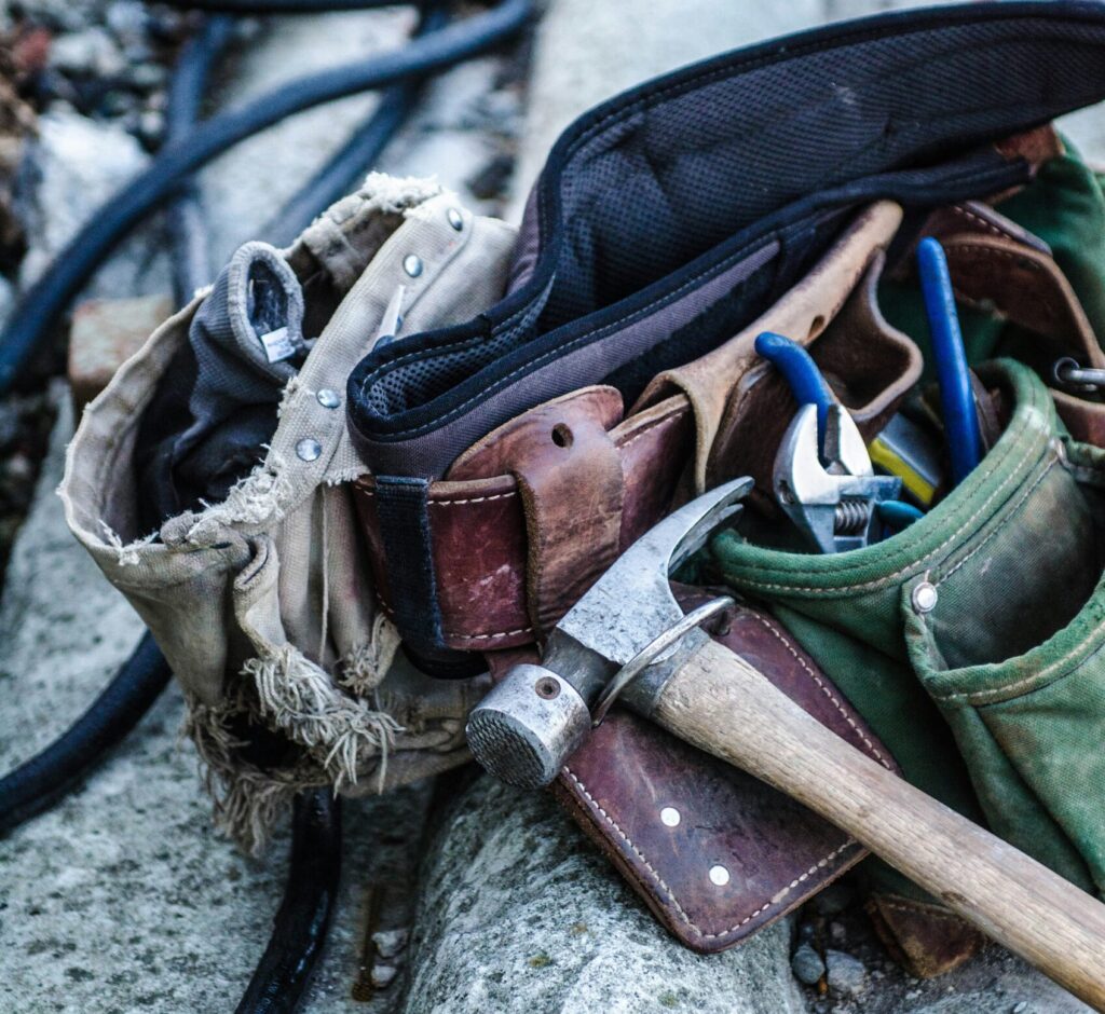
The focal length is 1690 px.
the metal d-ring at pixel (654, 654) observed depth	0.620 meters
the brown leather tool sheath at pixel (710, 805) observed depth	0.639 meters
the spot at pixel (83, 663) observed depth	0.867 meters
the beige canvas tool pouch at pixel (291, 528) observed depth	0.652 meters
